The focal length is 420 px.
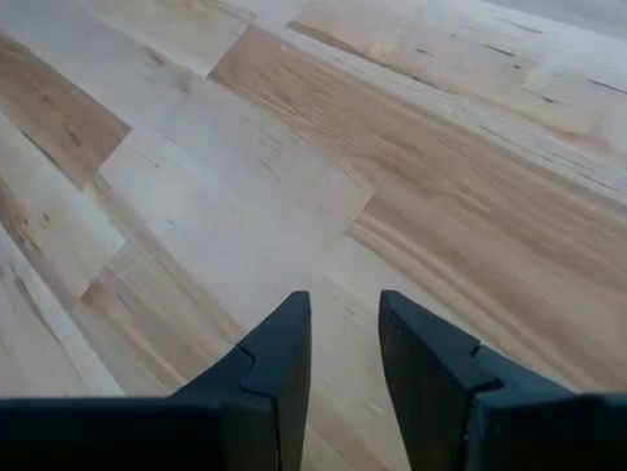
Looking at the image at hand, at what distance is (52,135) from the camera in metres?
0.249

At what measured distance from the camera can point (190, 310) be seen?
6.91 inches

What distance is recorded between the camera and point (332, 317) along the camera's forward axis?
0.155 meters

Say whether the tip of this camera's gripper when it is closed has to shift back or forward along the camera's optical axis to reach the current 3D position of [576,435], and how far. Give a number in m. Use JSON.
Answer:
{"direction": "back", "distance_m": 0.070}

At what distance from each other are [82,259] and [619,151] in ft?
0.748

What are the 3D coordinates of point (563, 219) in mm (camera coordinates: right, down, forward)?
(83, -5, 142)

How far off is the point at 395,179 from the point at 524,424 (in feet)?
0.416

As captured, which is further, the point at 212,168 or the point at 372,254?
the point at 212,168

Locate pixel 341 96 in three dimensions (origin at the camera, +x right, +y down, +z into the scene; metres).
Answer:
(0.012, -0.062, 0.189)

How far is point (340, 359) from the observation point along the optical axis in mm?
149

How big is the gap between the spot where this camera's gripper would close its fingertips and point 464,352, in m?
0.040

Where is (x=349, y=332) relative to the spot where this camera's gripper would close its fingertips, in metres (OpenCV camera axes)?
(0.003, 0.016, 0.042)

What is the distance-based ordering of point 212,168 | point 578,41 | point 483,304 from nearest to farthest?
1. point 483,304
2. point 578,41
3. point 212,168

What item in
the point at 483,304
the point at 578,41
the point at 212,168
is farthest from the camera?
the point at 212,168

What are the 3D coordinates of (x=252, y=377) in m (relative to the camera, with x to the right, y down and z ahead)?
(-0.009, 0.021, 0.063)

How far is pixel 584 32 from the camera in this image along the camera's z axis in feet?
0.532

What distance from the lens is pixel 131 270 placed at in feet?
0.634

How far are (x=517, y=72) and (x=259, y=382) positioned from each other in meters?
0.160

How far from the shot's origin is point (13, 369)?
0.641 feet

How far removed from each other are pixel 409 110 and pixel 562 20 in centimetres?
6.8

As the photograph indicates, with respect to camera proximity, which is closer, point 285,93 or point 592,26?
point 592,26

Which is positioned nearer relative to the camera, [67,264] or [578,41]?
[578,41]

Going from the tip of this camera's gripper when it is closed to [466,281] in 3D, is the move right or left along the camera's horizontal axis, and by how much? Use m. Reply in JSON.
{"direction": "right", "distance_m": 0.043}

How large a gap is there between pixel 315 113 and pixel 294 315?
0.125m

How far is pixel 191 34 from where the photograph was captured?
0.239 meters

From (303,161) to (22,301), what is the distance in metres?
0.157

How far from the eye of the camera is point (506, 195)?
0.150m
